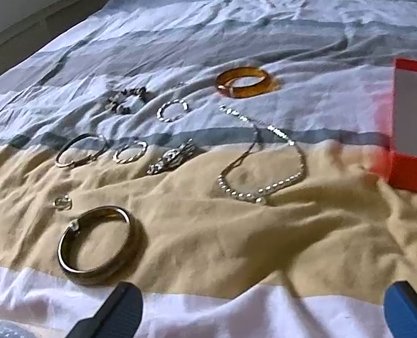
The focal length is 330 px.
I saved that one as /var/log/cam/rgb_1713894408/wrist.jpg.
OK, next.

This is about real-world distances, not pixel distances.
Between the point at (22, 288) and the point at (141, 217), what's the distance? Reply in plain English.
Looks like 12.7 cm.
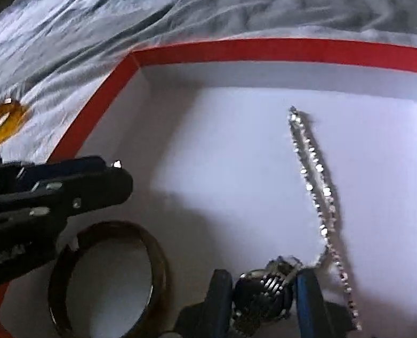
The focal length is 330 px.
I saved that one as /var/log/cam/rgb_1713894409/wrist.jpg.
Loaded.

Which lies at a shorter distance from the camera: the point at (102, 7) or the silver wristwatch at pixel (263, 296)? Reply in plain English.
The silver wristwatch at pixel (263, 296), by the look of it.
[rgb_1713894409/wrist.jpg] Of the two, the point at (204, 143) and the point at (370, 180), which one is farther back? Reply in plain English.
The point at (204, 143) is the more distant one.
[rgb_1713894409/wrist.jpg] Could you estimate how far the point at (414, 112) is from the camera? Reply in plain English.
The point at (414, 112) sits about 16.3 cm away.
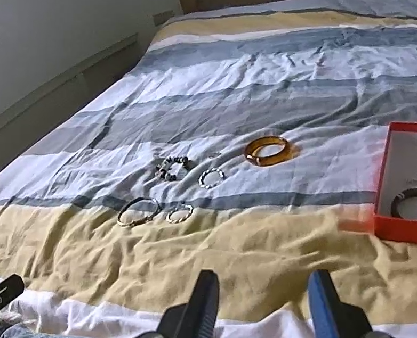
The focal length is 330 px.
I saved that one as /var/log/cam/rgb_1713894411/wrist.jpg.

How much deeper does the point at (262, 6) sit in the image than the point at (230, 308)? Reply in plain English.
It's 128.0 cm farther away.
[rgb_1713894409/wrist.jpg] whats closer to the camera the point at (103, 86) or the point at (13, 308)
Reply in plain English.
I'd say the point at (13, 308).
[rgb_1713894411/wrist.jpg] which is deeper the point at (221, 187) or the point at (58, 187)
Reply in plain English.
The farther one is the point at (58, 187).
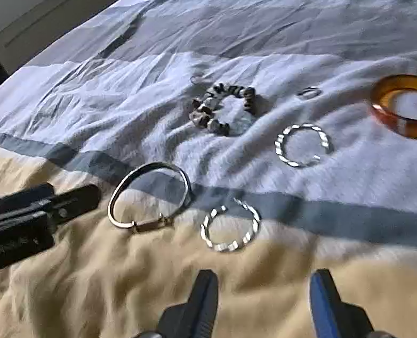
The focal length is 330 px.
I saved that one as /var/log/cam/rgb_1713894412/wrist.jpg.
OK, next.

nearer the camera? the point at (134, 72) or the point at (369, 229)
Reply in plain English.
Looks like the point at (369, 229).
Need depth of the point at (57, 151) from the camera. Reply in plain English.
That's 33.9 cm.
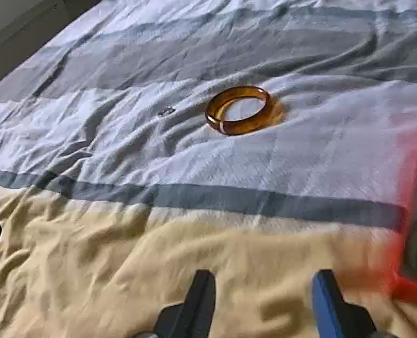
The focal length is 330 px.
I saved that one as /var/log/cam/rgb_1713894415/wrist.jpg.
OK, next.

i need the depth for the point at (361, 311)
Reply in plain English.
Depth: 8.2 cm.
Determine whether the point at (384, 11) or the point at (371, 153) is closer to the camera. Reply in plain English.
The point at (371, 153) is nearer the lens.
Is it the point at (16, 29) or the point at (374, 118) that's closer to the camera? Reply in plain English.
The point at (374, 118), by the look of it.
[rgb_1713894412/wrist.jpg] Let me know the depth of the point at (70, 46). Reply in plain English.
The depth is 63.7 cm.
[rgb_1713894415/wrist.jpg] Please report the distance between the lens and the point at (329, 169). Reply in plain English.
Approximately 26.8 cm.
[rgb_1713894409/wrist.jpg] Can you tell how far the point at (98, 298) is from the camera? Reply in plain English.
15.2 cm or so.
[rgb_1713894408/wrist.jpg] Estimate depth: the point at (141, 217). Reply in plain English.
About 26.2 cm from the camera.
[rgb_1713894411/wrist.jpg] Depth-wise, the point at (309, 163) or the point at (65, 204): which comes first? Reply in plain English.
It looks like the point at (309, 163) is nearer.
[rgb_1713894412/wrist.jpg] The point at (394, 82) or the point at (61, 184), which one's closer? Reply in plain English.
I'd say the point at (394, 82).
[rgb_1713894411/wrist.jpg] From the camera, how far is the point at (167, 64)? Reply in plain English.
It's roughly 135.3 cm from the lens.
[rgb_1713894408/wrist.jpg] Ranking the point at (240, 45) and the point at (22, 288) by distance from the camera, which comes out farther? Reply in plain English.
the point at (240, 45)
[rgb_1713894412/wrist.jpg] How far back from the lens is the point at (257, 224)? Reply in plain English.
20.7 cm from the camera.
